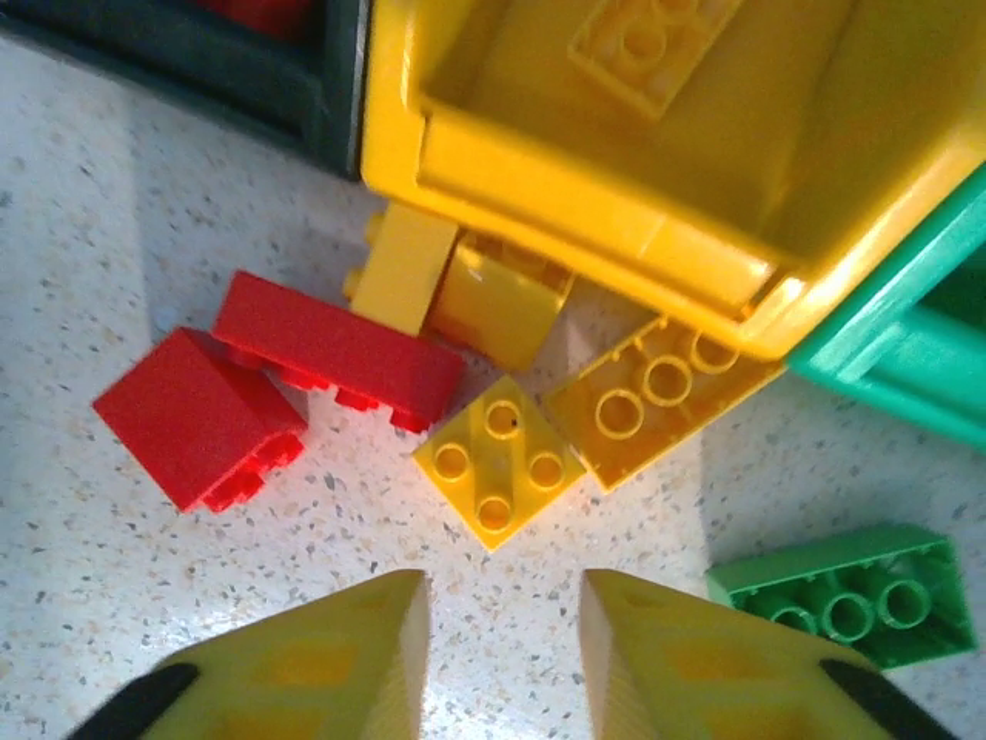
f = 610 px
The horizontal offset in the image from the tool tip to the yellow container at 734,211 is 71 millimetres right.
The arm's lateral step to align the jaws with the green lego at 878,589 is 104 millimetres right.
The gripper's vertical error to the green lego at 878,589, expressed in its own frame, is 53 millimetres down.
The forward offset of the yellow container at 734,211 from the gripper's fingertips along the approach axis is 118 millimetres.
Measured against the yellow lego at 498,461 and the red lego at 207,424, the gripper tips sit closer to the yellow lego.
